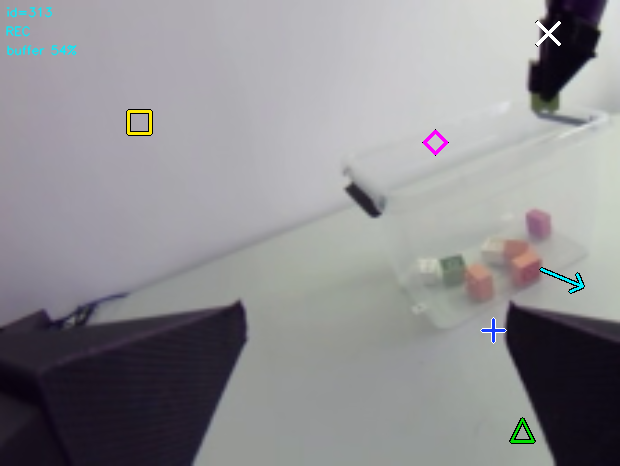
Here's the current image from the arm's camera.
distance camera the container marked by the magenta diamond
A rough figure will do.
Approximately 51 centimeters.
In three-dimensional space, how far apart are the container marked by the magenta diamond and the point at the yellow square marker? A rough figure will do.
Approximately 52 centimeters.
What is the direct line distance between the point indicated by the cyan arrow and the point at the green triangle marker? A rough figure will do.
Approximately 21 centimeters.
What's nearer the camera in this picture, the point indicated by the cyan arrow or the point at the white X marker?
The point at the white X marker.
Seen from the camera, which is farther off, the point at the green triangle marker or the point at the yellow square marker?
The point at the yellow square marker.
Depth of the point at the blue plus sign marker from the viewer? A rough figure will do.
Approximately 40 centimeters.
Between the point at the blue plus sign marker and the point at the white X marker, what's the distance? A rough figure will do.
Approximately 31 centimeters.
